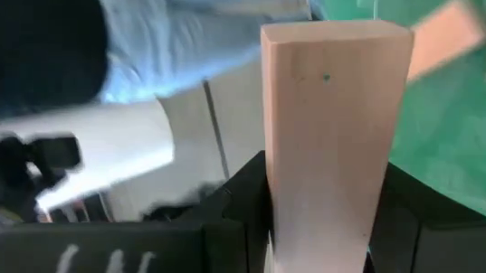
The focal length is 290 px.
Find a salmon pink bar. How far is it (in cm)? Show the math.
Location: (329, 136)
Opposite edges: (265, 148), (390, 145)
Span in pixels = √((390 - 265)² + (148 - 145)²) = 125 px
Actual span ≈ 3.1 cm
Distance = focal length · actual span / span in pixels = 290 · 3.1 / 125 = 7.2 cm
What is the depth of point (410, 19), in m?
0.222
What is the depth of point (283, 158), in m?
0.072
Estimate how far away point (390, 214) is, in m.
0.072
